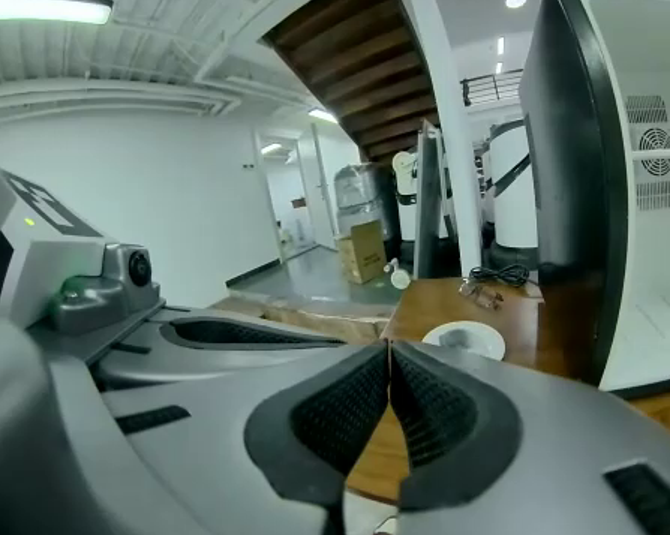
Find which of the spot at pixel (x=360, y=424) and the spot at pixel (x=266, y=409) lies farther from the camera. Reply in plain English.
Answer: Probably the spot at pixel (x=360, y=424).
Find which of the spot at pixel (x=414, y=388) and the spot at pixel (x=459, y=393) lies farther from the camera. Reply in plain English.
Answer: Probably the spot at pixel (x=414, y=388).
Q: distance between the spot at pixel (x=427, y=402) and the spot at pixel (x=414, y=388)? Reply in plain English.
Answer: Looks like 0.9 centimetres.
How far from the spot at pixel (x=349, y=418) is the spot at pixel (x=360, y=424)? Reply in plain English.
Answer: approx 1.0 centimetres
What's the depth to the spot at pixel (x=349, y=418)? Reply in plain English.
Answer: The depth is 8.7 centimetres.
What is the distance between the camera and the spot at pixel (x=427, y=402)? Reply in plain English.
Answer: Maybe 8.0 centimetres.
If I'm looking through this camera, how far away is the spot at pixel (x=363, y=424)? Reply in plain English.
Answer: Approximately 9.3 centimetres.
